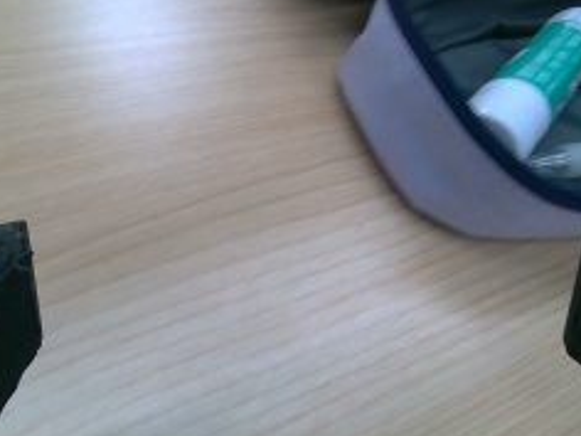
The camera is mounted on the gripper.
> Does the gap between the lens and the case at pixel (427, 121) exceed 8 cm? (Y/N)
Y
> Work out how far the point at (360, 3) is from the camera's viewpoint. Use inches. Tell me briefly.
Looking through the camera, the point at (360, 3) is about 10.1 in away.
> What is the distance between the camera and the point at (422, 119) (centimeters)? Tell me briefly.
The distance from the camera to the point at (422, 119) is 16.9 cm.
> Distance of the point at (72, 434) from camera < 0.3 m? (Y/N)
Y
